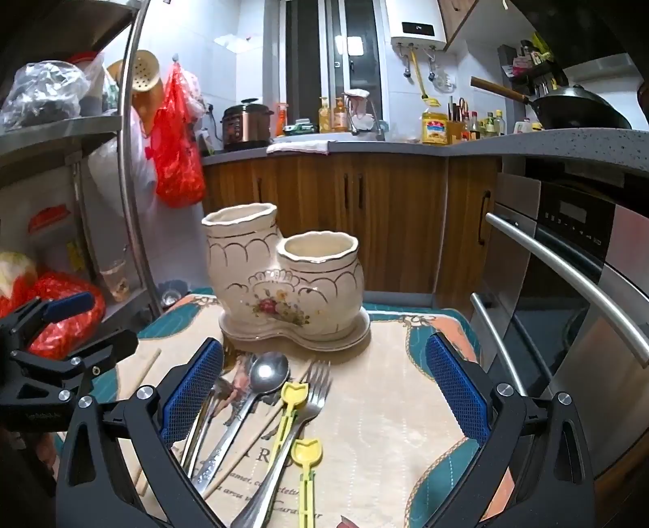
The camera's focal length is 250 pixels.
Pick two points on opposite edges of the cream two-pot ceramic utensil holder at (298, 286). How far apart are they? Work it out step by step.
True size ≈ 15.7 cm
Edge pixels: (210, 280), (362, 270)
Size in pixels = √((362 − 210)² + (280 − 270)²) = 152 px
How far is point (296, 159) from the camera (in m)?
1.020
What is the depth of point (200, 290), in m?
0.411
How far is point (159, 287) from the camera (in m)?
0.924
